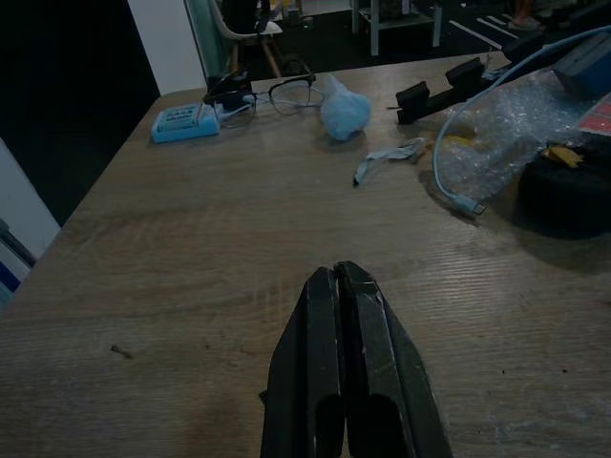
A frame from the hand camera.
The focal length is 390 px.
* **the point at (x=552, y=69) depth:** 34.8 cm.
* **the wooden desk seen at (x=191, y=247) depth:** 32.4 cm.
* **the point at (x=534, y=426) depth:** 18.3 cm.
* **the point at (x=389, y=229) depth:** 30.7 cm.
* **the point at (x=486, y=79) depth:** 38.7 cm.
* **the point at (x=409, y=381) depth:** 6.9 cm.
